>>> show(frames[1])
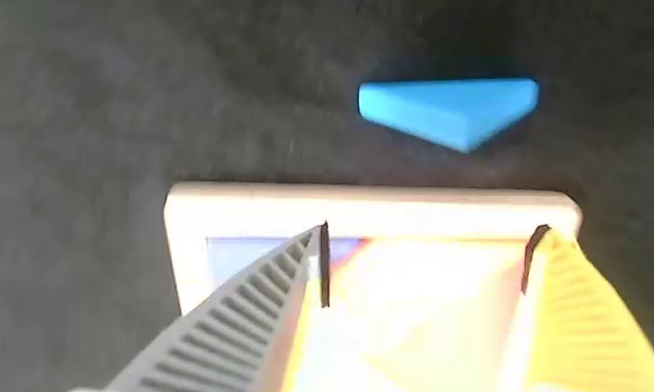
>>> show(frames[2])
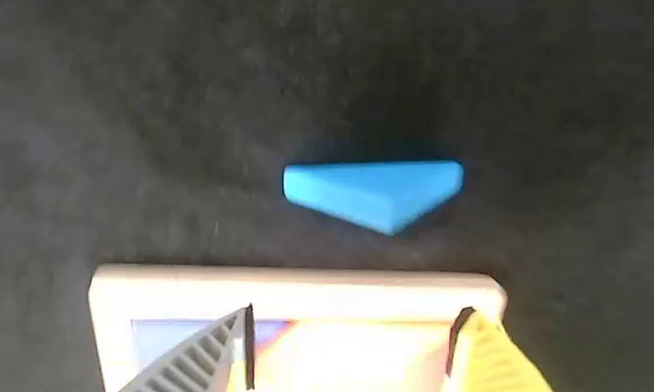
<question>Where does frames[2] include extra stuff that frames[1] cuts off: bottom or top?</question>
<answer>top</answer>
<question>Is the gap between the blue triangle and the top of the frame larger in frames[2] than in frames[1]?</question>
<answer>yes</answer>
